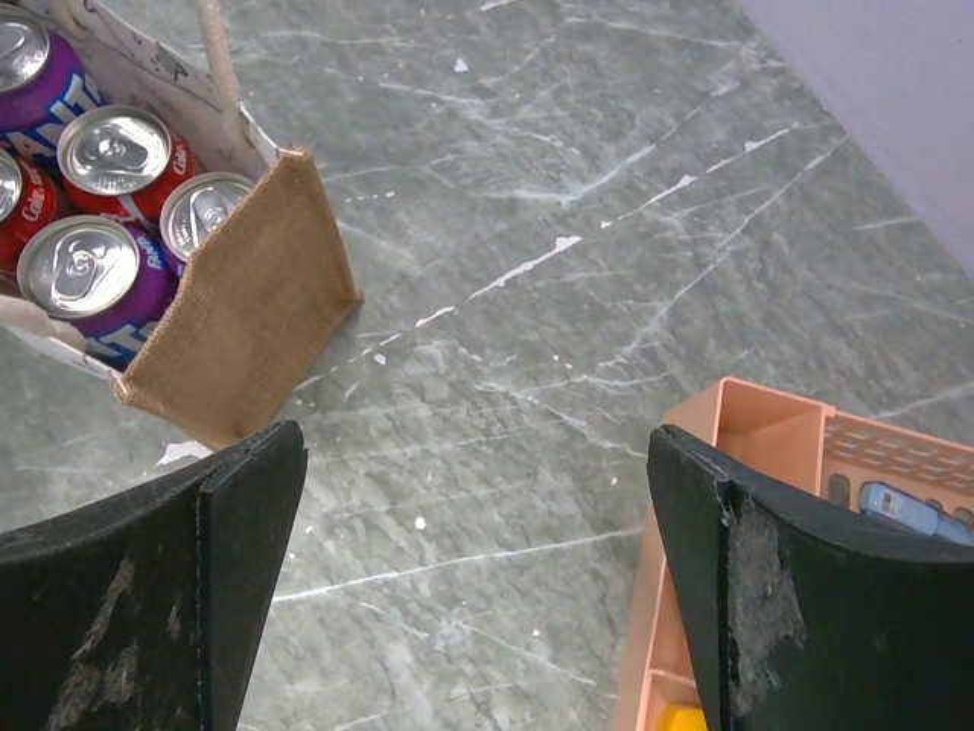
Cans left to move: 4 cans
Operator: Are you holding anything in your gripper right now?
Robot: No, my gripper is open and there is nothing between its fingers.
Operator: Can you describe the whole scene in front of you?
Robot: I'm looking down at a grey, marble-patterned surface with white veins. An open bag with a tan side sits at the upper left with soda cans inside, and part of an orange-pink plastic container with a few items in it is at the lower right. My two dark gripper fingers reach in from the bottom corners, and a plain pale purple area fills the upper right corner.
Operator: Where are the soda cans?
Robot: The soda cans are inside the open bag with the tan side.
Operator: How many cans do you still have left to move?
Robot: 4 cans
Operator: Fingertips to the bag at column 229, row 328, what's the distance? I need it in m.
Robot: 0.207 metres
